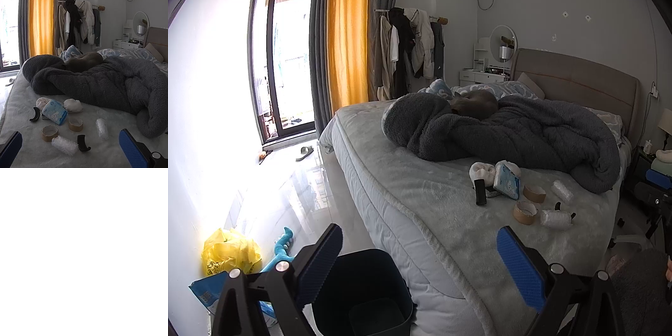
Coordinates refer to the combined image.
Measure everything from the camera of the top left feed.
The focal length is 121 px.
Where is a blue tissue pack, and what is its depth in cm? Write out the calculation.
Position in the image: (55, 114)
Opposite edges: (46, 104), (65, 119)
Size in pixels = √((65 - 46)² + (119 - 104)²) = 24 px
Real size ≈ 7.7 cm
Depth = focal length · real size / size in pixels = 121 · 7.7 / 24 = 38.8 cm
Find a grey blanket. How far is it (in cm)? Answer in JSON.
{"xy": [100, 83], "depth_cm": 50.3}
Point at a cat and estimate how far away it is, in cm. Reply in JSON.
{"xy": [84, 61], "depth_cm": 64.5}
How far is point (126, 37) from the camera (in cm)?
227.0
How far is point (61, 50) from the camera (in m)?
1.95
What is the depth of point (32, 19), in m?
1.70
